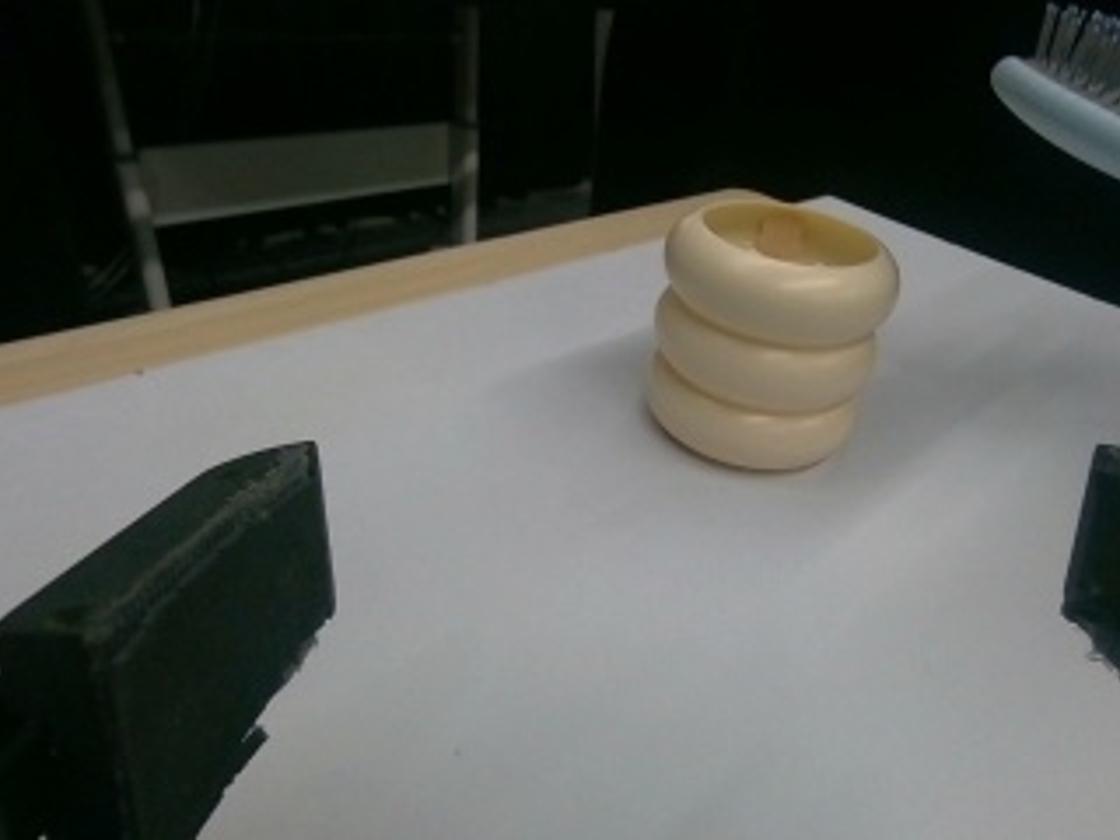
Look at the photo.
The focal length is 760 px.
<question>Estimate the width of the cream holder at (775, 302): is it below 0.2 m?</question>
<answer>yes</answer>
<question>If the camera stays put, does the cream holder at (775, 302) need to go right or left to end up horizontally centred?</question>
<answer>left</answer>
